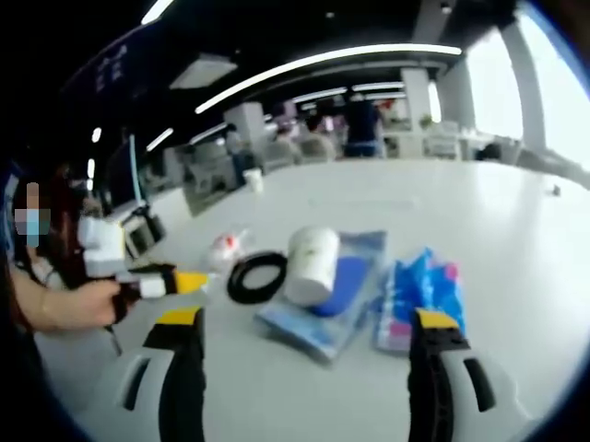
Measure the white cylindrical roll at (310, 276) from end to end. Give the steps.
Real size ≈ 9.7 cm
Endpoints: (307, 305), (316, 228)
Size in the image = √((316 − 307)² + (305 − 228)²) = 78 px
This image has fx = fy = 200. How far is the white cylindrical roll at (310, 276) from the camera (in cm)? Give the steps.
Depth = focal length × real size ÷ size in the image = 200 × 9.7 ÷ 78 = 24.9 cm
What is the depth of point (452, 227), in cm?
30.9
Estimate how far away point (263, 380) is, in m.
0.15
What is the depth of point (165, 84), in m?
2.01
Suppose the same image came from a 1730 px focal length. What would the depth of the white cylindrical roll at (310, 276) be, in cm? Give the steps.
Depth = focal length × real size ÷ size in the image = 1730 × 9.7 ÷ 78 = 215.1 cm
